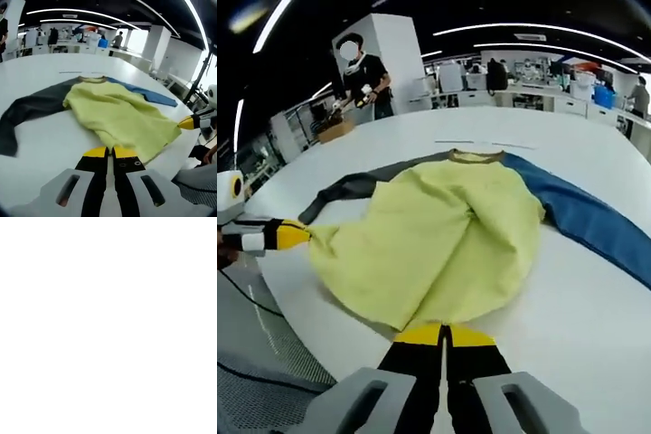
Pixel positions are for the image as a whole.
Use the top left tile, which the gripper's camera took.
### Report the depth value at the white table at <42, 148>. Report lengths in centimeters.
14.7 cm

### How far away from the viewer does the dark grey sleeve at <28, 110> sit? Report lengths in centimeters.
18.6 cm

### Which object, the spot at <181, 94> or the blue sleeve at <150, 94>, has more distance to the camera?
the spot at <181, 94>

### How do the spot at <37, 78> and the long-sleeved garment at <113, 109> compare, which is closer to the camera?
the long-sleeved garment at <113, 109>

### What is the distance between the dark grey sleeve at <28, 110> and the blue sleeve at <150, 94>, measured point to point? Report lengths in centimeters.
49.7 cm

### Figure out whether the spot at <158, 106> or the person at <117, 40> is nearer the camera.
the spot at <158, 106>

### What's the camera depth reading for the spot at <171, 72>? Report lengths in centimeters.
208.1 cm

